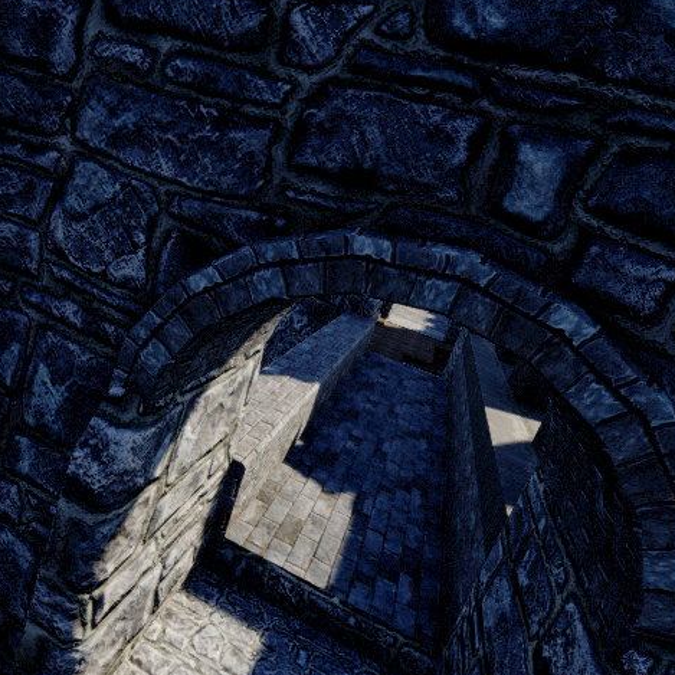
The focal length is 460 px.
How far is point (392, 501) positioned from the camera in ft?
24.1

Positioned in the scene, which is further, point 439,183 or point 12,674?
point 12,674

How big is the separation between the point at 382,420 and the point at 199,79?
850cm

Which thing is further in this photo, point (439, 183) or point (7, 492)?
point (7, 492)

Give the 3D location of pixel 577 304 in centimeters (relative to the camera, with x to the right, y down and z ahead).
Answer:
(107, -15, 219)

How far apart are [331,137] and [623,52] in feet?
4.06

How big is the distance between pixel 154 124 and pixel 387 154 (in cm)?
132

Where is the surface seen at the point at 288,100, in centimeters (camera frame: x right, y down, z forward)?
(-25, -120, 228)

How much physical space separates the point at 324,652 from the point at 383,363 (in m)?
9.65

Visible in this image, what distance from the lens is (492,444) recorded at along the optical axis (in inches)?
249

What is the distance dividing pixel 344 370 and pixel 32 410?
8.32m

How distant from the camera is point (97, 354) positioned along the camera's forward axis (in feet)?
9.38

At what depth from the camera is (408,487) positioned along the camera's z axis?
26.1 feet

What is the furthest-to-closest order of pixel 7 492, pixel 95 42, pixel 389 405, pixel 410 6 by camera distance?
pixel 389 405, pixel 7 492, pixel 95 42, pixel 410 6

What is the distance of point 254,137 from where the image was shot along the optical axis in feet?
7.73

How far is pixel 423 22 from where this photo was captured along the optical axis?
209 cm

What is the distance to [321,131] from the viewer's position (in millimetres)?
2278

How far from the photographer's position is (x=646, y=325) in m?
2.15

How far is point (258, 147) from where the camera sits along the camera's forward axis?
2362 millimetres

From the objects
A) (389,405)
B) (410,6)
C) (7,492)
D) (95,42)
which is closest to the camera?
(410,6)

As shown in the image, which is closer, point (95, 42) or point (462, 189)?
point (462, 189)

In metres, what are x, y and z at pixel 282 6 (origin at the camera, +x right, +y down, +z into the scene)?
(-0.27, -1.62, 2.20)

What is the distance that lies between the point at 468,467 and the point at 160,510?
4968 mm
